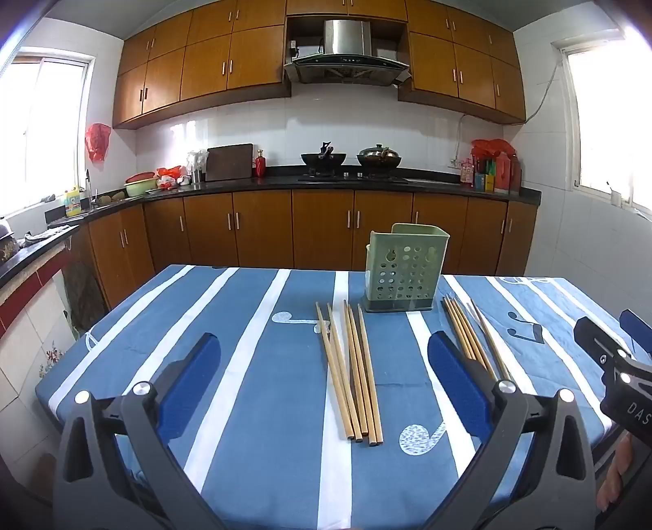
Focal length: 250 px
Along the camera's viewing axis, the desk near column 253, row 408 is 23.9cm out.
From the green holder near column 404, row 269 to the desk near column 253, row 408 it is 30.3cm.
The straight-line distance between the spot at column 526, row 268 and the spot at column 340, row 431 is 222.3cm.
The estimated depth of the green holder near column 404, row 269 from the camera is 39.7cm.
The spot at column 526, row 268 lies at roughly 163.5cm from the camera.
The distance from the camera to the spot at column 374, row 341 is 35.4cm.
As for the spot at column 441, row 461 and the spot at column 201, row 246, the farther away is the spot at column 201, row 246.
